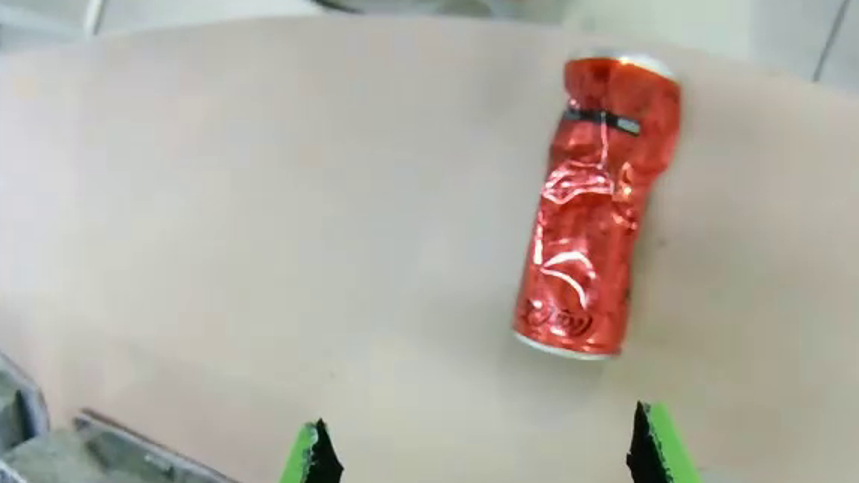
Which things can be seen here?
A dented red can, a pale surface, two green and black gripper tips, and part of a grey object in the lower left corner.
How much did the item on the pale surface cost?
Can't tell from the photo.
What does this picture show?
A crumpled red can lies on a pale surface, with the green and black tips of a gripper at the bottom edge.
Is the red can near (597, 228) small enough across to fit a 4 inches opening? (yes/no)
yes
